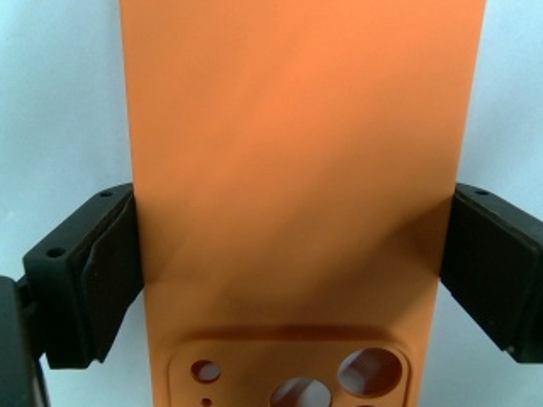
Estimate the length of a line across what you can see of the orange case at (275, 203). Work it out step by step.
Real size ≈ 6.7 cm
Endpoints: (138, 203), (448, 203)
Size in pixels = 448 − 138 = 310 px
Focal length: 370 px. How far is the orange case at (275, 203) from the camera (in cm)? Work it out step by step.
Depth = focal length × real size / size in pixels = 370 × 6.7 / 310 = 8.0 cm
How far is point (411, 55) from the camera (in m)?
0.071
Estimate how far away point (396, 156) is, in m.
0.077
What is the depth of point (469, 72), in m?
0.072
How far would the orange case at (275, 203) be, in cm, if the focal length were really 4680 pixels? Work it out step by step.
Depth = focal length × real size / size in pixels = 4680 × 6.7 / 310 = 101.1 cm
